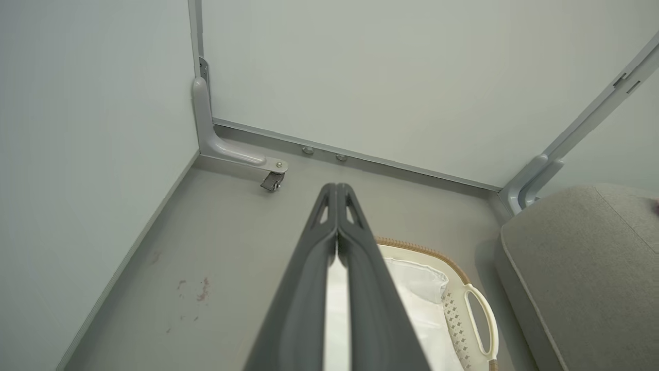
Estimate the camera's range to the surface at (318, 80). Looks like 60.0 cm.
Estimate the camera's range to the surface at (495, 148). Looks like 72.5 cm.
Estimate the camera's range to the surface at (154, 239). Looks like 49.7 cm.
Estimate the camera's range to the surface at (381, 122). Looks like 67.7 cm.
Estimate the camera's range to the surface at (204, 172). Looks like 64.1 cm.
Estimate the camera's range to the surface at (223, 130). Looks like 76.6 cm.
